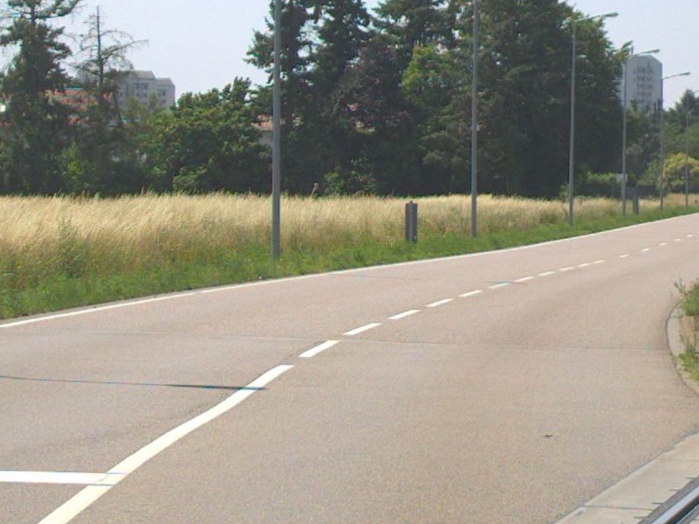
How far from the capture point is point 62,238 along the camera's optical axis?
39530mm

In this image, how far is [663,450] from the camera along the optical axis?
1700cm

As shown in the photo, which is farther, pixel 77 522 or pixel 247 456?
pixel 247 456

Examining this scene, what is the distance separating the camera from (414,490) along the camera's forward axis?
14587mm

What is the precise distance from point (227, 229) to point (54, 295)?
18.4m

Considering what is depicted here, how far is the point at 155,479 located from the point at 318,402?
532 cm

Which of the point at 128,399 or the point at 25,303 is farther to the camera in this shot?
the point at 25,303

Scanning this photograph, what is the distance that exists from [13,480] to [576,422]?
17.1ft

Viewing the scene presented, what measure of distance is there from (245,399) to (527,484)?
557 cm

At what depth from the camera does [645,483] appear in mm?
15203

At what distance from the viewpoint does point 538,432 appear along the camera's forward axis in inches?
705

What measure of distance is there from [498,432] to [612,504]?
3.67 m

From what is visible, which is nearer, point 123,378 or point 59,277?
point 123,378

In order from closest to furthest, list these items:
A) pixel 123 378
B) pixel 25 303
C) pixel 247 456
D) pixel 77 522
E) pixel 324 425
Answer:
pixel 77 522
pixel 247 456
pixel 324 425
pixel 123 378
pixel 25 303

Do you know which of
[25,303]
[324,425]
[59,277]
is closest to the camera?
[324,425]

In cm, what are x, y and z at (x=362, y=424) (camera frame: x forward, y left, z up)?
(1844, -9, -104)

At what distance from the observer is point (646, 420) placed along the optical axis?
19.1 m

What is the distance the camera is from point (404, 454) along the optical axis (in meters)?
16.4

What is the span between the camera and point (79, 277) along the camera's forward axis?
38785mm

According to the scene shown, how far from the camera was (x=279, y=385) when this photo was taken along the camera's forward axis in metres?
21.7

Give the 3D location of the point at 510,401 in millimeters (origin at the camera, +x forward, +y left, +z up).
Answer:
(20374, -1144, -979)

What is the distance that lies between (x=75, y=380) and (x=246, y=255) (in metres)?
25.1

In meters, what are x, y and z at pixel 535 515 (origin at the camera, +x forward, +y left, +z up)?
(13.63, -0.88, -1.19)
